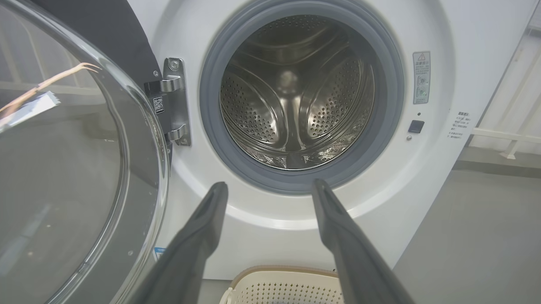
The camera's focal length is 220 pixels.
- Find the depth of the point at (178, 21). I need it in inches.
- The camera is 11.0 in from the point at (178, 21).
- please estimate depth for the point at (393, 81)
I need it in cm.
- Depth: 32.0 cm.
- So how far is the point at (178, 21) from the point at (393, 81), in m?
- ~0.313 m
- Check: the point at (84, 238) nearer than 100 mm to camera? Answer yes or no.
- No.
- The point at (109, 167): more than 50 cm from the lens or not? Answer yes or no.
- No.
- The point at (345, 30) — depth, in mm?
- Depth: 299 mm.
